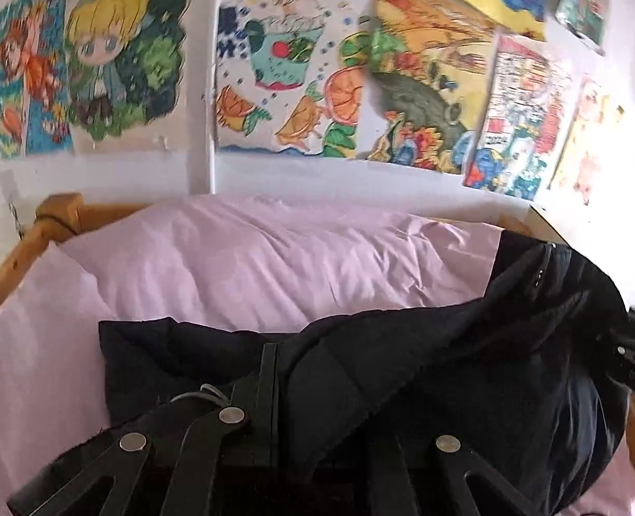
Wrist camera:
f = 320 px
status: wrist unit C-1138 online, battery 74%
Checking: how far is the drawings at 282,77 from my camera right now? 48.3 cm
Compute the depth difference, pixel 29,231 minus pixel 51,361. 19.0 cm
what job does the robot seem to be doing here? It seems to be handling or folding a black garment on a bed.
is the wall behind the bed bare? No, there are colourful drawings stuck up on it.
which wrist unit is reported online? C-1138
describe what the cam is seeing A black garment lies on pink bedding in a wooden-framed bed, with colourful drawings on the white wall behind and black gripper parts in the foreground.
